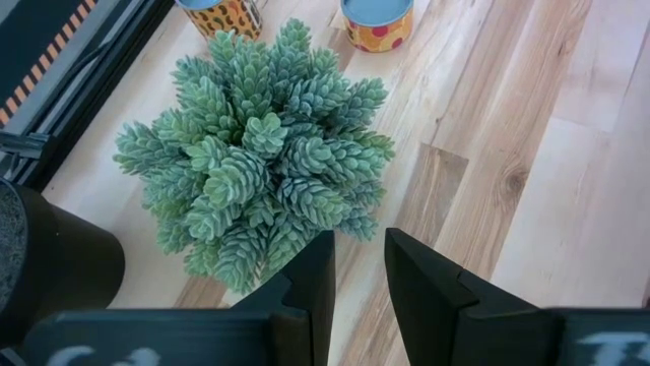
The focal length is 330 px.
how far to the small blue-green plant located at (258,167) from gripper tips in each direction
I'd say 1.6 inches to the left, 0.5 inches up and 1.8 inches forward.
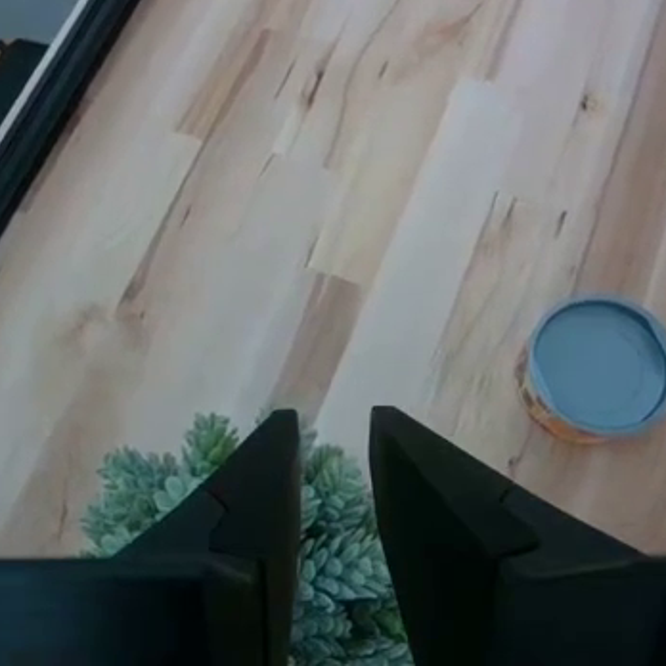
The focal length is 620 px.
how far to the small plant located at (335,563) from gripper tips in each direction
I'd say 0.3 inches to the right, 3.0 inches down and 2.2 inches forward.
